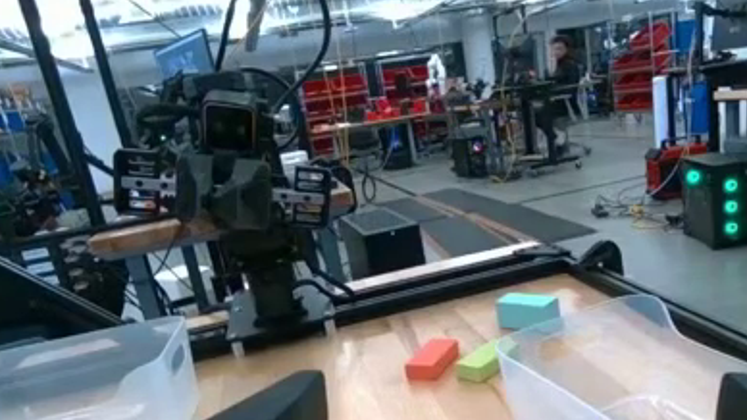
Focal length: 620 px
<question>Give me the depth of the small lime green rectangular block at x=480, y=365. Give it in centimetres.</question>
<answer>54.9 cm</answer>
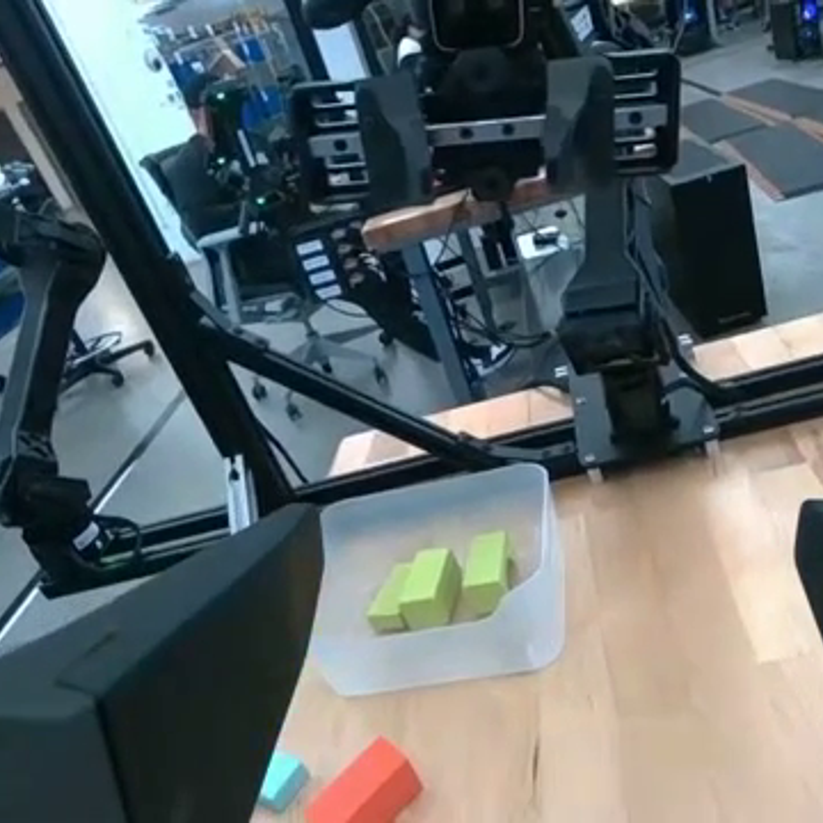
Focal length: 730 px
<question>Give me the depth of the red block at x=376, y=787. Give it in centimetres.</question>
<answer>42.0 cm</answer>
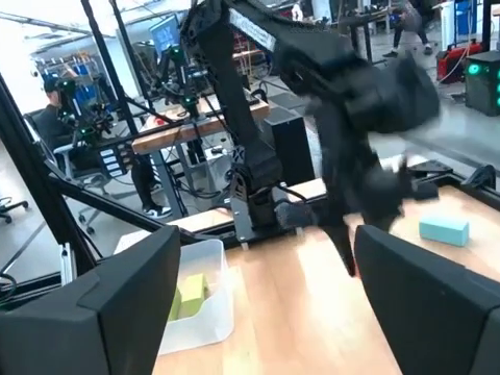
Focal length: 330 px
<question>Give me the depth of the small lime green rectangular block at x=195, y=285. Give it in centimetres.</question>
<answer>51.6 cm</answer>
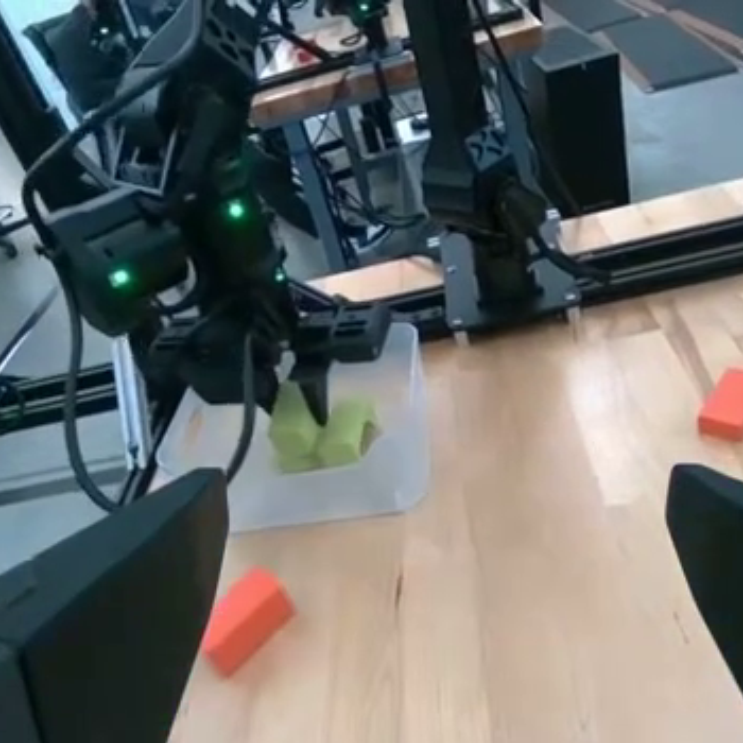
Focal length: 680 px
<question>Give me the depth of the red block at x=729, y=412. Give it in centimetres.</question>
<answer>47.4 cm</answer>
